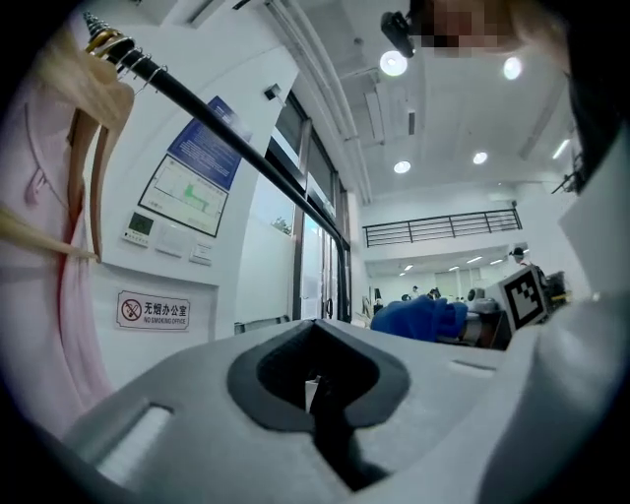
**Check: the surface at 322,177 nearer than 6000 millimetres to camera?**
Yep

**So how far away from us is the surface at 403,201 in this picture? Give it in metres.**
4.814 metres

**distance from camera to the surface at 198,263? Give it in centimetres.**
43.5 centimetres

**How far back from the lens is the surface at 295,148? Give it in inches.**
83.3 inches

